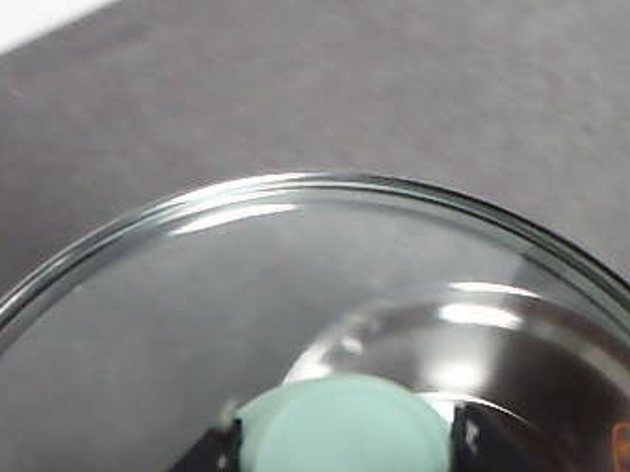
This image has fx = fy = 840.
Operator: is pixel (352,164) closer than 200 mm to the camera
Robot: no
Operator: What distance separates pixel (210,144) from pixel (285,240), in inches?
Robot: 13.8 in
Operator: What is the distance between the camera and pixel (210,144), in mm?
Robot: 525 mm
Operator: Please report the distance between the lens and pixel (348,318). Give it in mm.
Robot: 182 mm
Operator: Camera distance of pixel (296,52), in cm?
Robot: 57.4 cm
